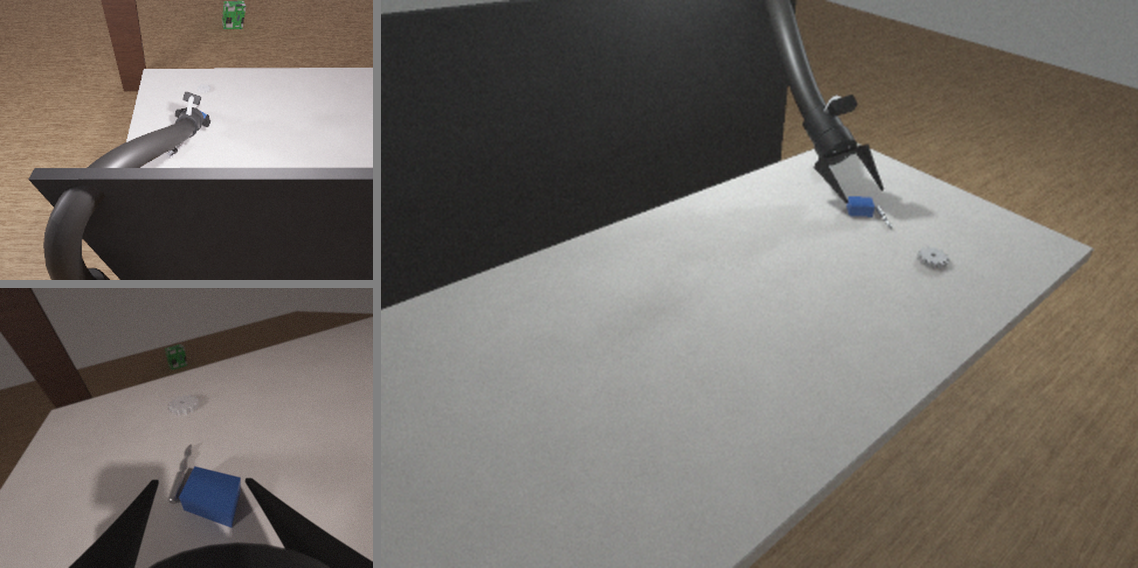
Is the block at (x=212, y=495) more in the foreground than the point at (x=322, y=447)? Yes or no?
Answer:
Yes.
Please determine whether the point at (x=74, y=385) is closer to the camera than the point at (x=288, y=487). Yes or no?
Answer:
No.
the camera and the point at (x=269, y=538) more than 0.059m apart? Yes or no?
Answer:
Yes.
How far away does the point at (x=356, y=389) sit from the point where this was shot?
Answer:
0.276m.
Is the point at (x=363, y=381) more distant from the camera than 0.5m? Yes or no?
Answer:
No.
The point at (x=269, y=538) is how far from the block at (x=212, y=495)?
Answer:
0.055m.
What's the range from the camera to the point at (x=254, y=471)?
Answer:
0.192m.
Estimate how far the point at (x=356, y=389) lies from the point at (x=288, y=487) in the physical scene.
Answer:
0.229m.
